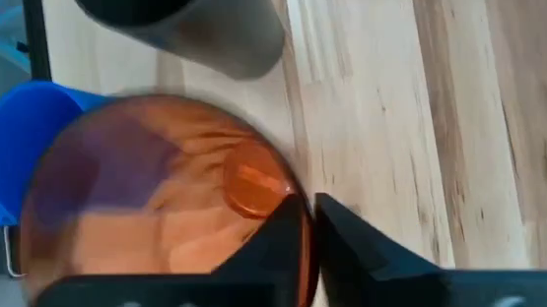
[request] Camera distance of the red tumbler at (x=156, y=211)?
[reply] about 14.3 cm
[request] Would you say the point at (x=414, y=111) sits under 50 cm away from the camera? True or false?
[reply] true
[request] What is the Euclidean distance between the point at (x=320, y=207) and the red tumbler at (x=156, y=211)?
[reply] about 8.4 cm
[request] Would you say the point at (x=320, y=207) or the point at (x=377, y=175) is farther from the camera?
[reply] the point at (x=377, y=175)
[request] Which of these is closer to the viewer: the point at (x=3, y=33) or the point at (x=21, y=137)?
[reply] the point at (x=21, y=137)
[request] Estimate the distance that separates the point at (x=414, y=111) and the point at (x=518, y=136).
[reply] about 6.8 cm
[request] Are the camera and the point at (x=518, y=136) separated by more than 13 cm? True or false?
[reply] true
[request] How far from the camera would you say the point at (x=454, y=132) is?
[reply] about 21.7 cm
